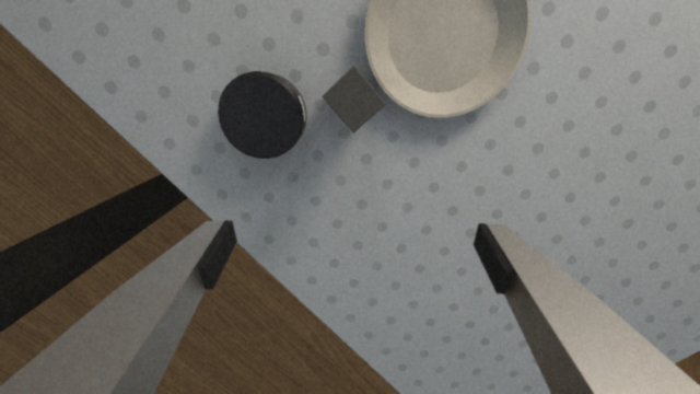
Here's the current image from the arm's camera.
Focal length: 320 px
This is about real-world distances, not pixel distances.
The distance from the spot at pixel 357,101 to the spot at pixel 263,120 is 11.4 centimetres.
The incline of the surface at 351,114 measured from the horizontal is 0°.
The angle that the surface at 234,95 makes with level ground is 0°.
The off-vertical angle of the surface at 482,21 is 90°.
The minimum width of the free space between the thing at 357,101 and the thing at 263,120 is 2.7 centimetres.
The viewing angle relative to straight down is 19°.
